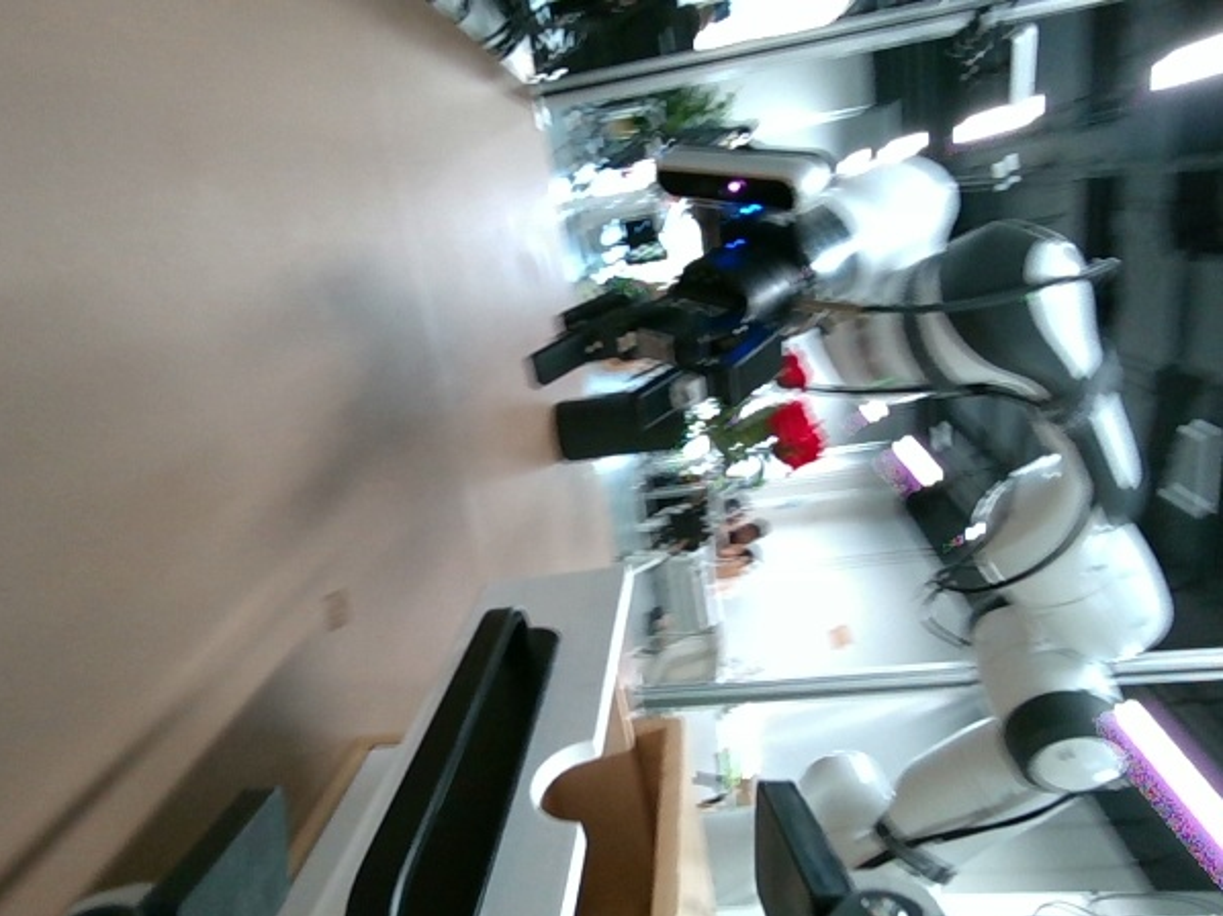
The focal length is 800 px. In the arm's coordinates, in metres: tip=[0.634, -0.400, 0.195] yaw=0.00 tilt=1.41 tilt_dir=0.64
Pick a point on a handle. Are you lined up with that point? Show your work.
Handle: at (453, 808)
Going straight down, the gripper lands: left of the image
Gap right in the image ≈ 0.072 m
Gap up in the image ≈ 0.012 m
Image right, in the arm's axes = (cos(yaw), sin(yaw)) = (cos(0.00), sin(0.00)) = (1.000, 0.000)
Image up, in the arm's axes = (-sin(yaw), cos(yaw)) = (0.000, 1.000)
Move = gap right * image right + gap up * image up = 0.072 * (1.000, 0.000) + 0.012 * (0.000, 1.000) = (0.072, 0.012) m
New position = tip + move = (0.634, -0.400) + (0.072, 0.012) = (0.706, -0.388) m
Length of the move = sqrt(0.072^2 + 0.012^2) = 0.073 m
Lined up (within 0.02 m)? 0.073 >= 0.02, so no
